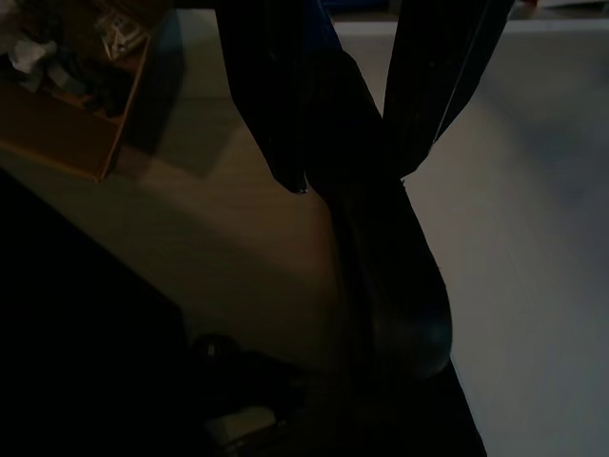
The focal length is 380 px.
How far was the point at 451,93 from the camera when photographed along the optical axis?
71 millimetres

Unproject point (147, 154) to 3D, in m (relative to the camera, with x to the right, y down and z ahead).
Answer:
(-0.324, -0.162, 0.786)

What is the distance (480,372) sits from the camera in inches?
8.21

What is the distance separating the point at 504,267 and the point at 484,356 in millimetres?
75

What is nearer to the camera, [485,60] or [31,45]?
[485,60]

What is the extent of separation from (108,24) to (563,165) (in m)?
0.64

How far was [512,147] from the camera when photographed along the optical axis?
36.2cm

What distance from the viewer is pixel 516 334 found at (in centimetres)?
22.5

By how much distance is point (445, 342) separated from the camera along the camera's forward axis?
6.5 cm

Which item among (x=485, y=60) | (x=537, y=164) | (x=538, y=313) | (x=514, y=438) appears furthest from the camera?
(x=537, y=164)

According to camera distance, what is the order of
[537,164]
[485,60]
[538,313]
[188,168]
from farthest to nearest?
[188,168], [537,164], [538,313], [485,60]

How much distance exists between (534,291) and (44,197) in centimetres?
91.3

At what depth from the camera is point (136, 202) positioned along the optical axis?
852mm

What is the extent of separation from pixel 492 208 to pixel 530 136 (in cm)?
13.0

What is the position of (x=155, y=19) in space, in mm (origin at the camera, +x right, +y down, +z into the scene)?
(-203, -293, 520)

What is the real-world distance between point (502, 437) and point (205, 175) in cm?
74.2

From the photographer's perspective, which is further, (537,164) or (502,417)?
(537,164)

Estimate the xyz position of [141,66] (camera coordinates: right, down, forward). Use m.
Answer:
(-0.216, -0.222, 0.505)

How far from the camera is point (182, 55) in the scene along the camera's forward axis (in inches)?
25.77

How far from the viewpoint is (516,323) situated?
0.23 m

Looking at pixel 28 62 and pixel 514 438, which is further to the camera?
pixel 28 62

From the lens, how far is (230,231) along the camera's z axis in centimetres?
92.0

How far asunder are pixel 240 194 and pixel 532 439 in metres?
0.74
